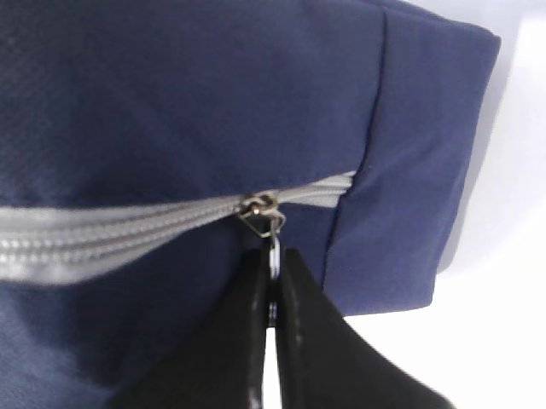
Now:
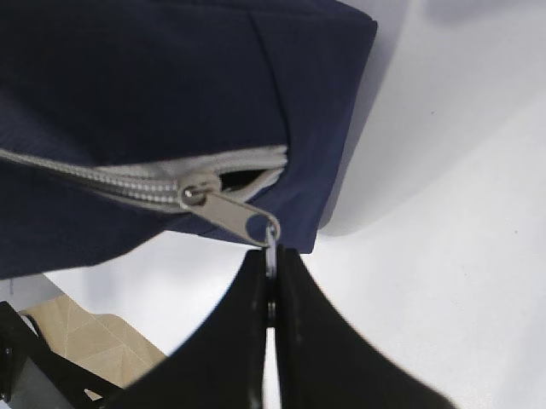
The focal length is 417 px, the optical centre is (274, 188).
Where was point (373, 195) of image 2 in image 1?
[491, 237]
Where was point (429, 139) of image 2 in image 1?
out of view
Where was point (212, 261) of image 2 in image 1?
hidden
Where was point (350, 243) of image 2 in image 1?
[457, 287]
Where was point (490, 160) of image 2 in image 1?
out of view
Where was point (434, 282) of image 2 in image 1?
out of view
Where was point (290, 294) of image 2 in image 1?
on the gripper
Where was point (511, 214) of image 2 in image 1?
out of view
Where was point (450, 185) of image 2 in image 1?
out of view
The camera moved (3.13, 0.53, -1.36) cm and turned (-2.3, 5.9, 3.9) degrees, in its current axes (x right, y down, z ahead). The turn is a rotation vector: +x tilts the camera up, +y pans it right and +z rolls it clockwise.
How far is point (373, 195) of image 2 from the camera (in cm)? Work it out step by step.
In image 1: (491, 237)
Lens distortion: small
With the camera's turn undone = (491, 237) rotated by (2.3, -5.9, -3.9) degrees = (441, 206)
Parallax in x = 441 - 373 = 68 px
Pixels from centre = 441 - 274 = 167 px
Depth = (focal length * move right - pixels from centre * move ahead) / parallax = (417 * 3.13 - 167 * (-1.36)) / 68 = (1305.21 - (-227.12)) / 68 = 1532.33 / 68 = 22.5 cm
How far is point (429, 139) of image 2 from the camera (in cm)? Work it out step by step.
In image 1: out of view, so can't triangulate
Depth ~ 21.1 cm
